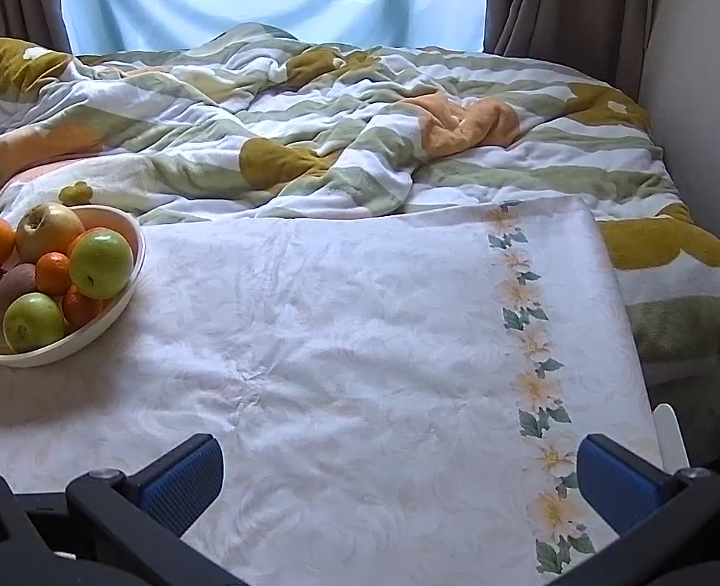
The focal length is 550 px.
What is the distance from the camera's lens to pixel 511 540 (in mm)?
299

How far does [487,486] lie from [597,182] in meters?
0.691

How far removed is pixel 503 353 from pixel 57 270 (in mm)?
358

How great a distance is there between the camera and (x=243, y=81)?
114.5cm

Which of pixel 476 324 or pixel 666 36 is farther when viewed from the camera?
pixel 666 36

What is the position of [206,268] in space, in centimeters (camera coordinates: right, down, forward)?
(-13.5, -2.2, 47.7)

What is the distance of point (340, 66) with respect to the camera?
1219 millimetres

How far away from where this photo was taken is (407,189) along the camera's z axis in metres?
0.863

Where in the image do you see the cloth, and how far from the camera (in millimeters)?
(374, 334), 419 millimeters

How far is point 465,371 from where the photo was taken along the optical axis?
1.285 ft

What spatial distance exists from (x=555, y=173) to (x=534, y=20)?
2.221ft

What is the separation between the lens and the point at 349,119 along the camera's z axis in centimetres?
101.3

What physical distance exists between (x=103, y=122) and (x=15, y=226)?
28.3cm

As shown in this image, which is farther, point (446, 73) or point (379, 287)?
point (446, 73)

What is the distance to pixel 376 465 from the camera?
341 mm

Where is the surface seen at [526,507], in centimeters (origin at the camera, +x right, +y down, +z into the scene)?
(10.1, 13.2, 31.4)

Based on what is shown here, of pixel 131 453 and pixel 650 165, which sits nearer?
pixel 131 453

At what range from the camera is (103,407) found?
0.374 meters
